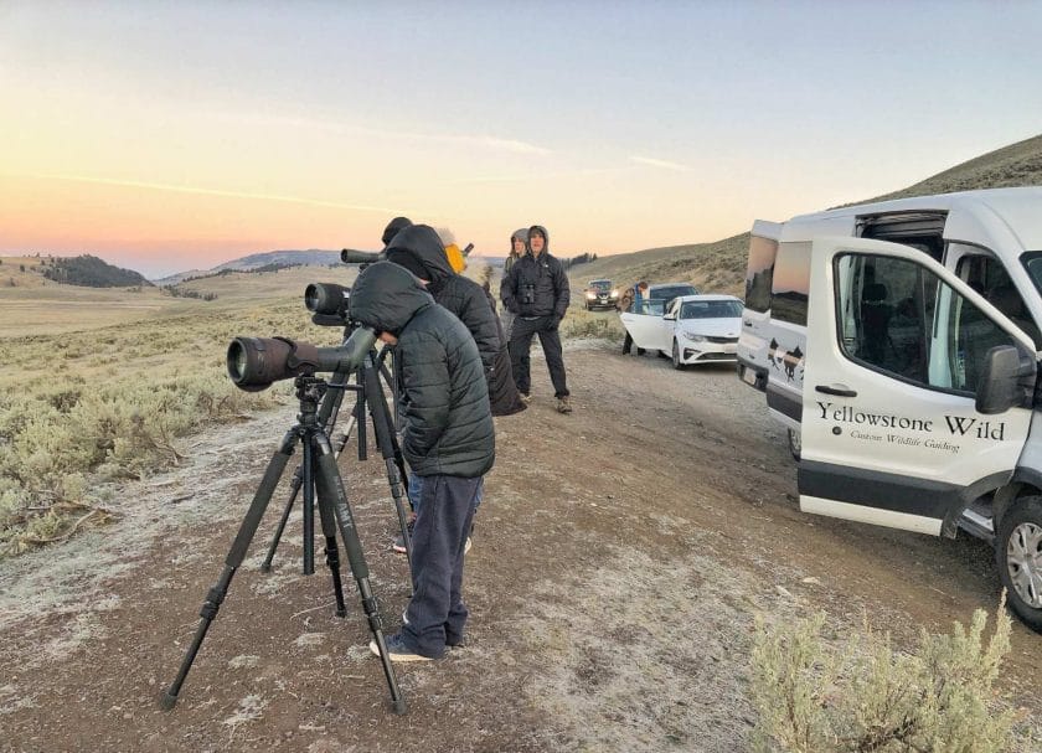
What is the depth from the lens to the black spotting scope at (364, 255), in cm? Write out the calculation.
Edges: (339, 255), (382, 258)
Physical size parallel to the image plane ~ 28.3 cm
Size in pixels = sqrt((382 - 339)**2 + (258 - 255)**2) = 43 px
Focal length ~ 700 px
Depth = focal length * physical size / size in pixels = 700 * 28.3 / 43 = 460.7 cm
